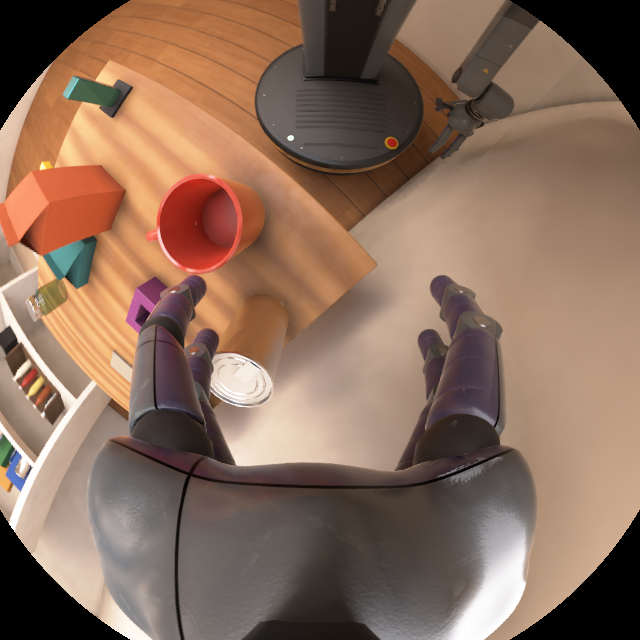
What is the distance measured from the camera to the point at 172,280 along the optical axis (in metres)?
0.258

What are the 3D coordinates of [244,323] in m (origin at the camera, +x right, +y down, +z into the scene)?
(-0.072, 0.003, 0.207)

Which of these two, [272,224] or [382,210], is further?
[382,210]

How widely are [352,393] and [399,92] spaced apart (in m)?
0.918

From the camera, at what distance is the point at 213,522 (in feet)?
0.061

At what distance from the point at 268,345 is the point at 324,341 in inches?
8.90

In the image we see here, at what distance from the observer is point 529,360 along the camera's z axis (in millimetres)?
119

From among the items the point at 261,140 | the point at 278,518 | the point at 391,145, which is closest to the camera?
the point at 278,518

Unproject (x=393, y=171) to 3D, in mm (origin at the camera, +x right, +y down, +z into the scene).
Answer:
(328, -662, 810)

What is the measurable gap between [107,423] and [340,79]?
3.590 meters

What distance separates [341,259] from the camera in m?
0.249

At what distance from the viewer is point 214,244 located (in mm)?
228

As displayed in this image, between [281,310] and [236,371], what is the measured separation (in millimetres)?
105

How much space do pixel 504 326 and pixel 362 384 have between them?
0.173 metres

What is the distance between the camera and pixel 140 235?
22.3cm

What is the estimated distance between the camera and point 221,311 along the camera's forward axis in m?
0.282

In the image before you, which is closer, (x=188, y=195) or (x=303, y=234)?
(x=188, y=195)

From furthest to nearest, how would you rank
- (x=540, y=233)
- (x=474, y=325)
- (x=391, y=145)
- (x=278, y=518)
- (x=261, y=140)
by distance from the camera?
1. (x=261, y=140)
2. (x=391, y=145)
3. (x=540, y=233)
4. (x=474, y=325)
5. (x=278, y=518)

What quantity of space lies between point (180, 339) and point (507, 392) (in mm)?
211

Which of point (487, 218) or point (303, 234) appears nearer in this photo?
point (303, 234)

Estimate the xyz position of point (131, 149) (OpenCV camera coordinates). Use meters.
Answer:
(-0.254, -0.229, 0.160)

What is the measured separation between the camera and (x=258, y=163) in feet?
0.636

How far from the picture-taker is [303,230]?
0.233m
